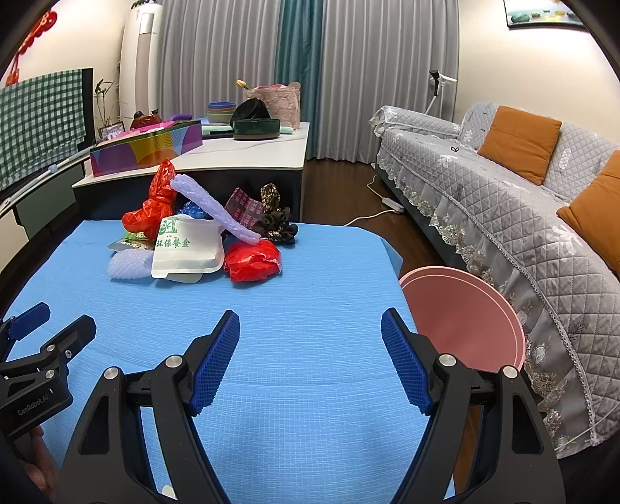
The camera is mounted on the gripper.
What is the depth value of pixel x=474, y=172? 58.7 cm
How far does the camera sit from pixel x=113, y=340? 18.5 cm
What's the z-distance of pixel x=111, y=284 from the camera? 25.4 cm
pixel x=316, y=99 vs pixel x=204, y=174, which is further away pixel x=316, y=99
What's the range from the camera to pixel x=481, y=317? 35.3 cm
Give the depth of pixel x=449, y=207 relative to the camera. 72.3 cm
